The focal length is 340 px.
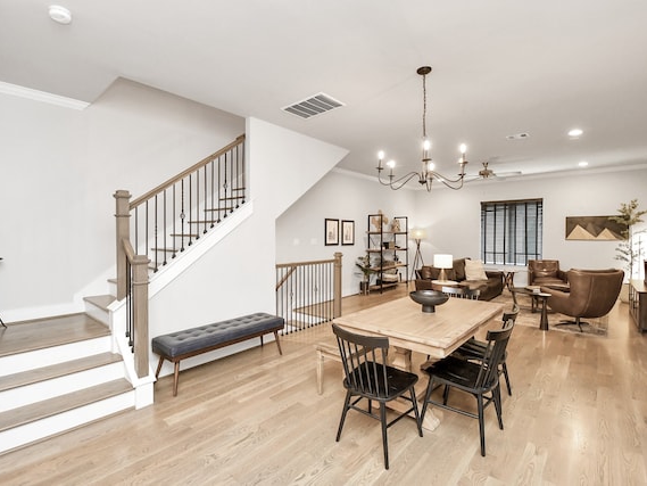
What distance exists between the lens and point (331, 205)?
7949 millimetres

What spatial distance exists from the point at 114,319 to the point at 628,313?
27.8ft

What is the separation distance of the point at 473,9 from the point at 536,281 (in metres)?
7.27

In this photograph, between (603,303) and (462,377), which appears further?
(603,303)

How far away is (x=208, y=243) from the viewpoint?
13.2ft

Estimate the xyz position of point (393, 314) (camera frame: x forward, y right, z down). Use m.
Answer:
(3.12, 0.65, 0.66)

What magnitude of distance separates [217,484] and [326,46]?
3.26 metres

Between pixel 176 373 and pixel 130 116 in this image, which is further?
pixel 130 116

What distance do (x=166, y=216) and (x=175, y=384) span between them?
8.49 ft

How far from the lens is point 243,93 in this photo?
377cm

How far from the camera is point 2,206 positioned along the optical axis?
3.60 m

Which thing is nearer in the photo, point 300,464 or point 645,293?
point 300,464

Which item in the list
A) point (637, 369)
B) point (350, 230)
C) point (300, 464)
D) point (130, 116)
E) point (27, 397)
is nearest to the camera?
point (300, 464)

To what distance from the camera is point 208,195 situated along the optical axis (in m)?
5.35

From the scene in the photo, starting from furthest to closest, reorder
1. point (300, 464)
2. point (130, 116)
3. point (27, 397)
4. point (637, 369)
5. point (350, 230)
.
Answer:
point (350, 230) > point (130, 116) > point (637, 369) > point (27, 397) > point (300, 464)

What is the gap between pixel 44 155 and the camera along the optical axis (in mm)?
3837

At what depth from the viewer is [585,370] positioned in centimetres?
375

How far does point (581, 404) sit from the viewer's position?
9.81 ft

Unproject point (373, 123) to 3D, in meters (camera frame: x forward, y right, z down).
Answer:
(4.71, 0.70, -1.66)

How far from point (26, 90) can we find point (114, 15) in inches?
82.7

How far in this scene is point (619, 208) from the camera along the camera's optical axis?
7.73 meters

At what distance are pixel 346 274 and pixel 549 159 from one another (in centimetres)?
502

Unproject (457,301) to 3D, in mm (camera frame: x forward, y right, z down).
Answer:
(3738, 1484, 641)
